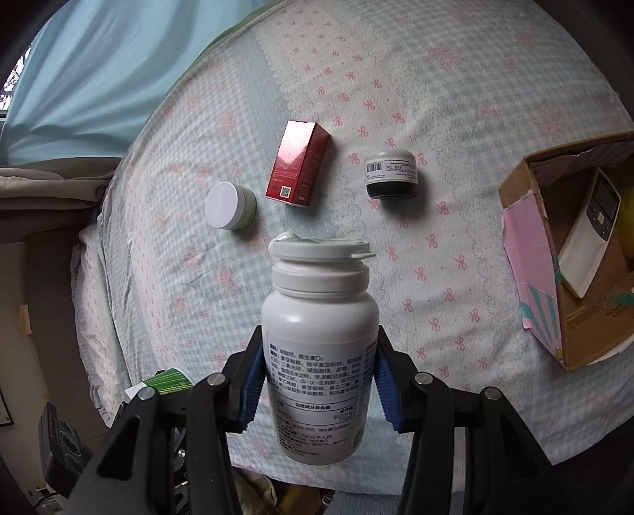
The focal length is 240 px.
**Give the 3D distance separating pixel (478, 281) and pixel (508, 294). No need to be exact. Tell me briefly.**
A straight line from pixel (478, 281) to pixel (508, 294) would be 4 cm long.

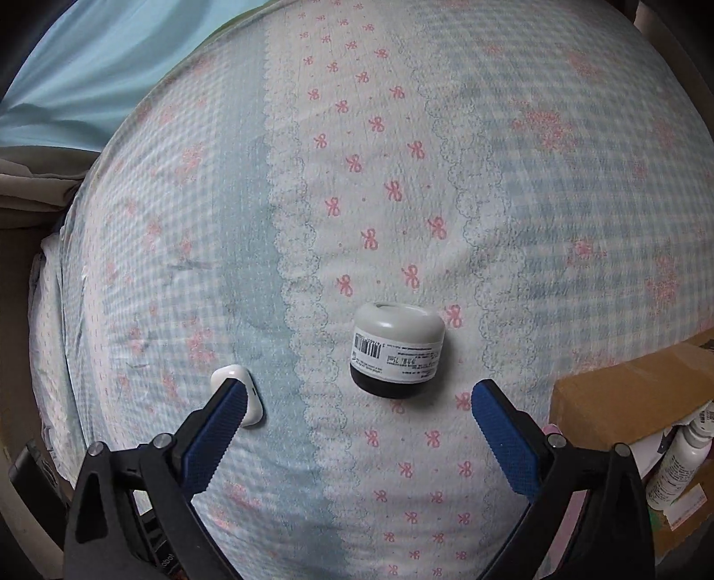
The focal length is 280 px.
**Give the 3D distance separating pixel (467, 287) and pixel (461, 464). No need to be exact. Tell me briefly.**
A straight line from pixel (467, 287) to pixel (461, 464) would be 14 cm long.

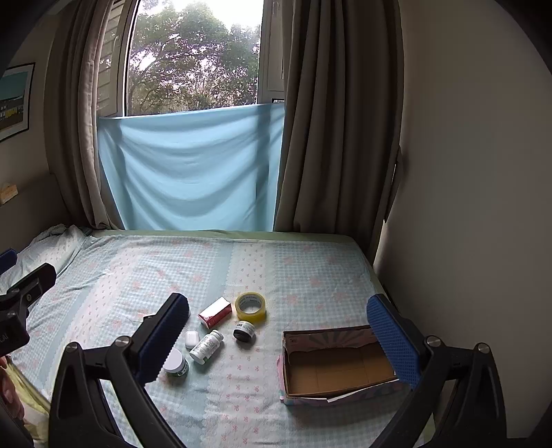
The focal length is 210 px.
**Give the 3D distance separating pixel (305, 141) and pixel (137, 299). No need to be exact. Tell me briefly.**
A straight line from pixel (305, 141) to pixel (137, 299) would be 94 cm long.

